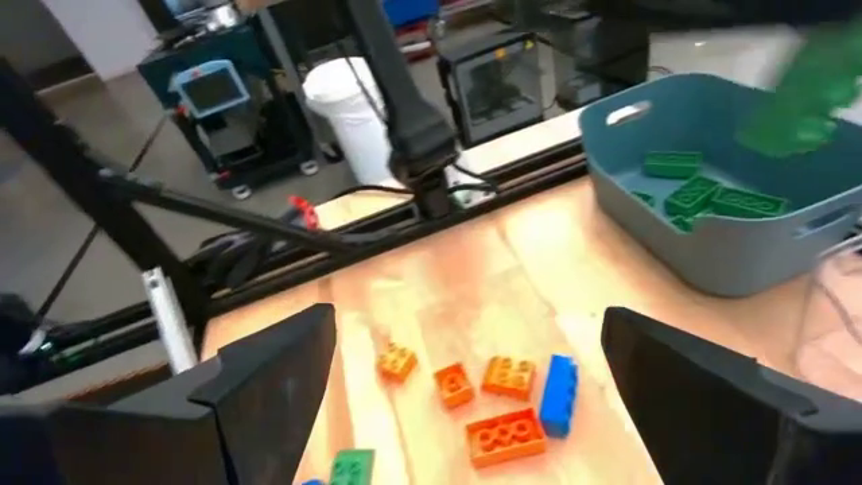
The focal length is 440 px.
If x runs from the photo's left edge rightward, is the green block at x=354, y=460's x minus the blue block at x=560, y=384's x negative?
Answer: Yes.
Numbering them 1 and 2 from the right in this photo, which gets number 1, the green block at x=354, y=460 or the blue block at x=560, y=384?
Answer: The blue block.
